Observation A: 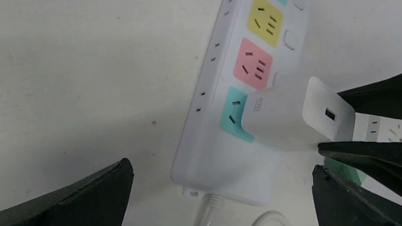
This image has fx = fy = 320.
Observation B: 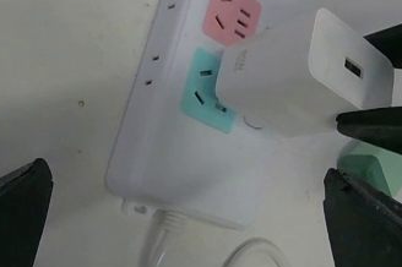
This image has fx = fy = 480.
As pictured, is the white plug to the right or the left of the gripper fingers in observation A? right
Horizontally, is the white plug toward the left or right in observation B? right
